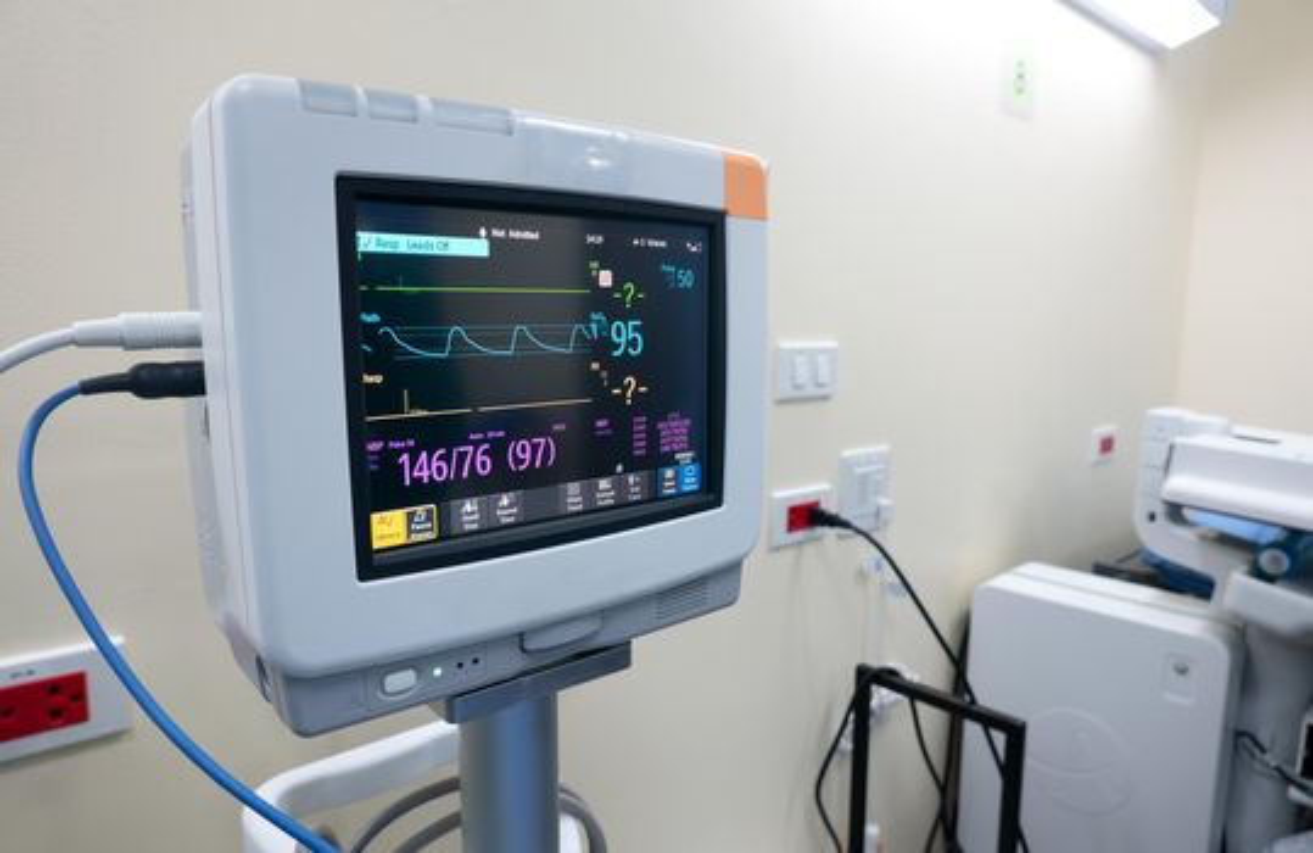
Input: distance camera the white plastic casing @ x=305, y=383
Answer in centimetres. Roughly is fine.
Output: 40 cm
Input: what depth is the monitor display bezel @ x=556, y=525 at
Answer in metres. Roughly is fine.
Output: 0.49 m
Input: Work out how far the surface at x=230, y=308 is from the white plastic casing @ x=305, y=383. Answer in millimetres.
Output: 43 mm
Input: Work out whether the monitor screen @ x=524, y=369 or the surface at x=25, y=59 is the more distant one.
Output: The surface at x=25, y=59
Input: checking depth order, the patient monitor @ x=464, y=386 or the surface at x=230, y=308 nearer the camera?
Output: The surface at x=230, y=308
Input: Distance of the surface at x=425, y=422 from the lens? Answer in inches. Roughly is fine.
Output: 18 in
